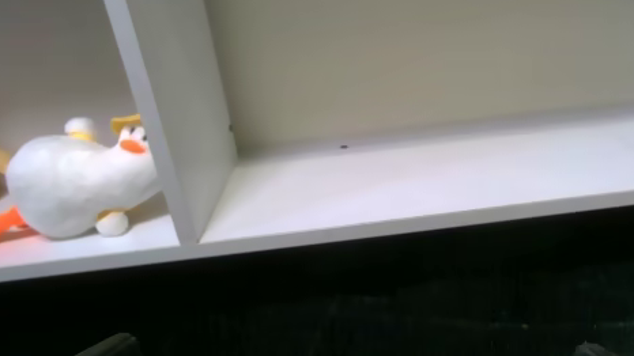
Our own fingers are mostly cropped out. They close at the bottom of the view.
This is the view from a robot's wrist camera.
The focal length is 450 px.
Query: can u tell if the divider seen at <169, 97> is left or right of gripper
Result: Left.
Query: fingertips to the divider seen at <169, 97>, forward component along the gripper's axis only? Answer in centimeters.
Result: 21.9 centimeters.
